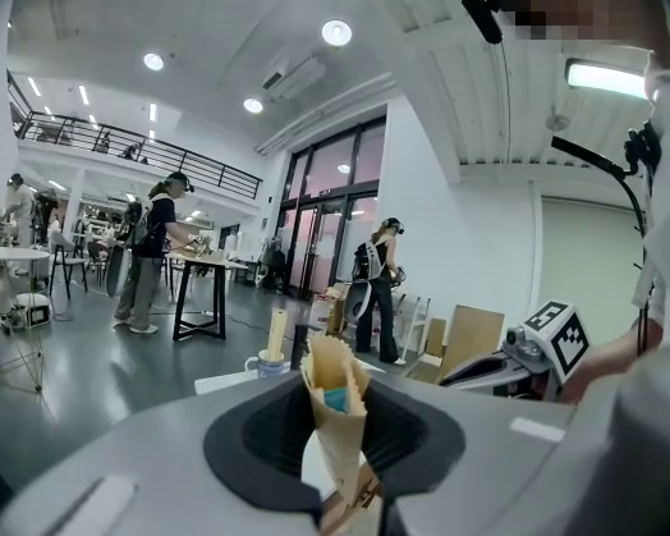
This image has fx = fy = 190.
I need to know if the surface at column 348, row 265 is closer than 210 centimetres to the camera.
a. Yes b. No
b. No
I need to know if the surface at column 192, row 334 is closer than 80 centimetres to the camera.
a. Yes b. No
b. No
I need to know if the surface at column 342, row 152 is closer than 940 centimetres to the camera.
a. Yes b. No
a. Yes
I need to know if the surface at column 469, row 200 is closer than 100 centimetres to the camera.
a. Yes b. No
b. No
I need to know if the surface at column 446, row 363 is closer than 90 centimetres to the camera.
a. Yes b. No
b. No
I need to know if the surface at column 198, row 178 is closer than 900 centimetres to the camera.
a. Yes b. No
a. Yes
